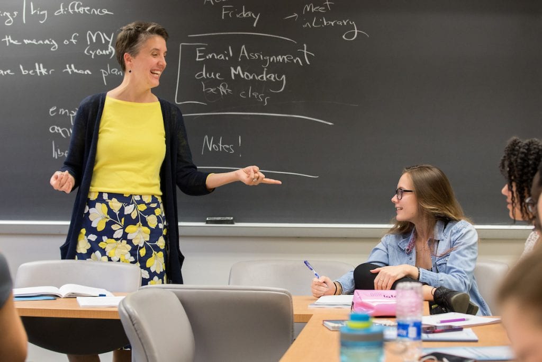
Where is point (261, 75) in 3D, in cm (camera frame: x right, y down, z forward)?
(-6, -64, 798)

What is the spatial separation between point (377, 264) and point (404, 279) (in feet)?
2.43

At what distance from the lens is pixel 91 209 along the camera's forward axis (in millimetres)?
6640

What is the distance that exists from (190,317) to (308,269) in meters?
2.51

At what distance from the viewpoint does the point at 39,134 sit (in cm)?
825

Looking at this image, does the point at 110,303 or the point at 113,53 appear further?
the point at 113,53

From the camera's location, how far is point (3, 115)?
830 cm

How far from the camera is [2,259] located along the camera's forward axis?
2692 mm

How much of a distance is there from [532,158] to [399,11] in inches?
113

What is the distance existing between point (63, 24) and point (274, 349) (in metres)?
4.36

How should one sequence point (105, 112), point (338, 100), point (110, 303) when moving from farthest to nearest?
point (338, 100) → point (105, 112) → point (110, 303)

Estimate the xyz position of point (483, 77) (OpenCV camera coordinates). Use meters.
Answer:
(1.26, -0.61, 7.80)

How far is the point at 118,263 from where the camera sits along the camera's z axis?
6422 mm

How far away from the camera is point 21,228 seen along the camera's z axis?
814 centimetres

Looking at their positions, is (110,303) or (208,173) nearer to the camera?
(110,303)

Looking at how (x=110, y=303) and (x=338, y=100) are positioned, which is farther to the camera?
(x=338, y=100)

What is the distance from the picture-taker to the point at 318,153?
7.91m

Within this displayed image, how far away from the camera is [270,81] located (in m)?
7.97

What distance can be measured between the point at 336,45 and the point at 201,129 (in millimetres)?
969

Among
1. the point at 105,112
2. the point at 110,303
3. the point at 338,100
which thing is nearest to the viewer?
the point at 110,303

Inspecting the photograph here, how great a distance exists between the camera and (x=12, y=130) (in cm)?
828

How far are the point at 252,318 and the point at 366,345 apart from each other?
6.93 ft

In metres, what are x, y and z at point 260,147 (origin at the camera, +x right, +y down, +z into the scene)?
(-0.06, -0.20, 7.98)
